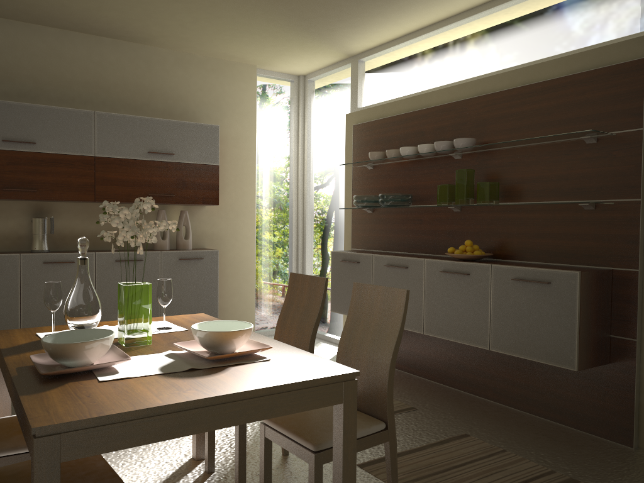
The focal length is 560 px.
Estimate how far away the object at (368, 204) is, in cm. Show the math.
Edge pixels: (353, 204), (379, 204)
Physical size ≈ 23.6 cm
Apparent size = 379 - 353 = 26 px
Depth = focal length * physical size / apparent size = 560 * 23.6 / 26 = 508.3 cm
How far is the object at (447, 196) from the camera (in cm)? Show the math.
Edge pixels: (446, 184), (446, 205)
Physical size ≈ 15.8 cm
Apparent size = 205 - 184 = 21 px
Depth = focal length * physical size / apparent size = 560 * 15.8 / 21 = 421.3 cm
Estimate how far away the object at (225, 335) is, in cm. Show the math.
Edge pixels: (191, 329), (253, 329)
Physical size ≈ 23.3 cm
Apparent size = 253 - 191 = 62 px
Depth = focal length * physical size / apparent size = 560 * 23.3 / 62 = 210.5 cm
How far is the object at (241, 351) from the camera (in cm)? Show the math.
Edge pixels: (180, 347), (270, 346)
Physical size ≈ 34.1 cm
Apparent size = sqrt((270 - 180)^2 + (347 - 346)^2) = 90 px
Depth = focal length * physical size / apparent size = 560 * 34.1 / 90 = 212.2 cm
